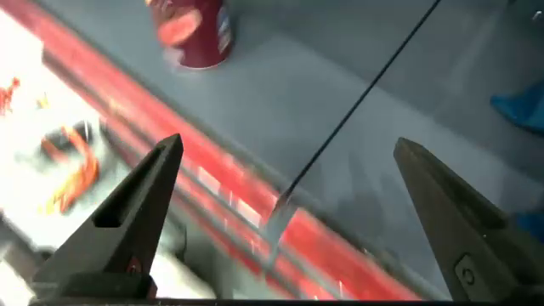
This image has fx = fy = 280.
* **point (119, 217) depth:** 8.2 centimetres.
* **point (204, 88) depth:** 26.1 centimetres.
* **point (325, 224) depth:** 21.3 centimetres.
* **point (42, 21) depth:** 30.6 centimetres.
